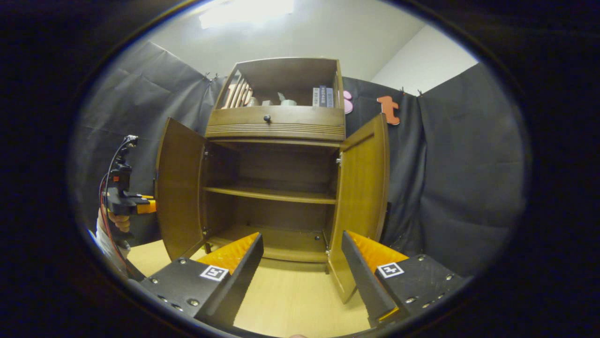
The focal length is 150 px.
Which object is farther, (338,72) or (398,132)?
(398,132)

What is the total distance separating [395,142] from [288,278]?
1.12 metres

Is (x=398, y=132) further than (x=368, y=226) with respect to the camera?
Yes

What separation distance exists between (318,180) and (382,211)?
25.13 inches

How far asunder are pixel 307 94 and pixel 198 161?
838mm

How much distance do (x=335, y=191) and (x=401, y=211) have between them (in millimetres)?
658

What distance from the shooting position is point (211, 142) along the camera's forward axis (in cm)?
55.6

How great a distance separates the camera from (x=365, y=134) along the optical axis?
309mm

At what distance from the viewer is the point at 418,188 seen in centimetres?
82.1

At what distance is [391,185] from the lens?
864 millimetres

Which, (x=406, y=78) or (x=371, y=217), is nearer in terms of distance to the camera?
(x=371, y=217)

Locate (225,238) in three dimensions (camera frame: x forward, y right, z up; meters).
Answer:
(0.593, -0.365, -0.360)

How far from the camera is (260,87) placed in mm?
890

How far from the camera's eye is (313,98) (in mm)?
760

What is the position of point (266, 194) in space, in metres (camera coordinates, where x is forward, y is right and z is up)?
(0.541, -0.127, -0.092)

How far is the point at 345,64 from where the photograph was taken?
185.4 centimetres

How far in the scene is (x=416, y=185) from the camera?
826 millimetres

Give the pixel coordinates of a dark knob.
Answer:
(266,118)

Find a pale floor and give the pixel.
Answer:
(290,300)
